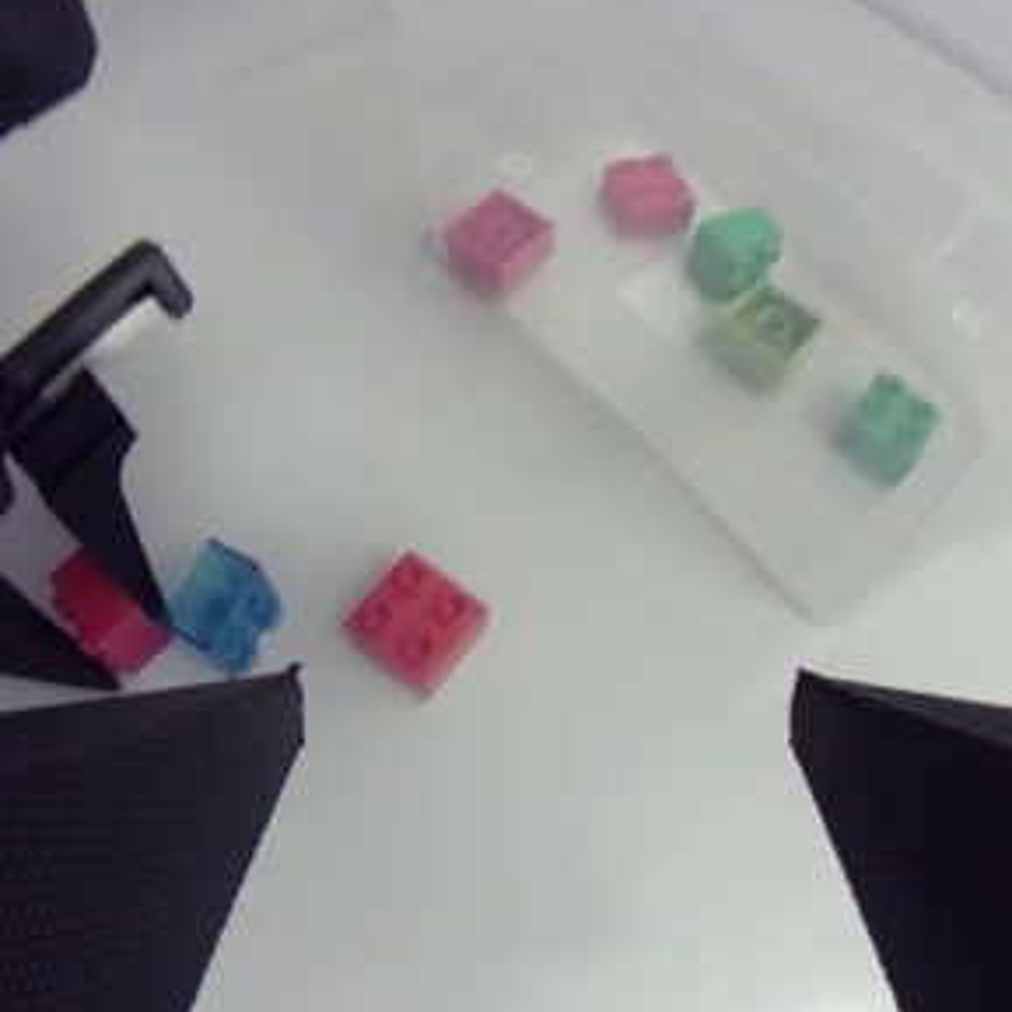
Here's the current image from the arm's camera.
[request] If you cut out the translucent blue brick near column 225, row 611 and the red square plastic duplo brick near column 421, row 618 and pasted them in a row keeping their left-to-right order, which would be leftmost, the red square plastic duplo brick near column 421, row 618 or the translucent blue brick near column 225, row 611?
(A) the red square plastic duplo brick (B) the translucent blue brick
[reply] B
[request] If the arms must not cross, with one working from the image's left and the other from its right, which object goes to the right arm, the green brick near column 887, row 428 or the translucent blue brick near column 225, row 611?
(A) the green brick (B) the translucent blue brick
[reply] A
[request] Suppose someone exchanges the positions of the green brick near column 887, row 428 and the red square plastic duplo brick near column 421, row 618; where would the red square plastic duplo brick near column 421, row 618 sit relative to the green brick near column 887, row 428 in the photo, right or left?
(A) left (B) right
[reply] B
